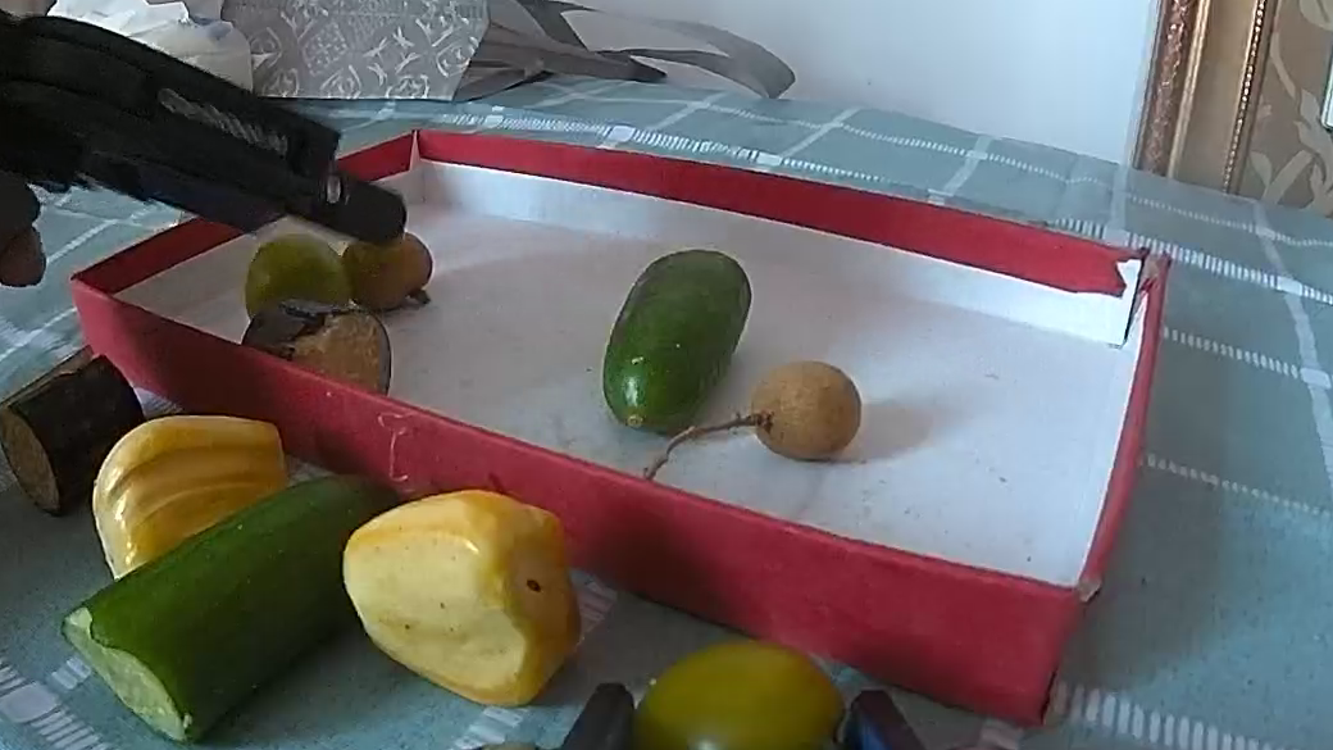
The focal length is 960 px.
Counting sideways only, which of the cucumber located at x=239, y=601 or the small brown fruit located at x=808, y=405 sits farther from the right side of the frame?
the cucumber
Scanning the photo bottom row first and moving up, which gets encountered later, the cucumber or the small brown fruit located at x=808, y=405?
the small brown fruit
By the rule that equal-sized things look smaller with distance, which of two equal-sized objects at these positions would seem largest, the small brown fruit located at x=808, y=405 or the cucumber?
the cucumber
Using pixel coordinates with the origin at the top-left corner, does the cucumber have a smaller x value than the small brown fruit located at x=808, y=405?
yes
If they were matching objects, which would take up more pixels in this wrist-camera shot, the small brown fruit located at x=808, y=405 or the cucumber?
the cucumber
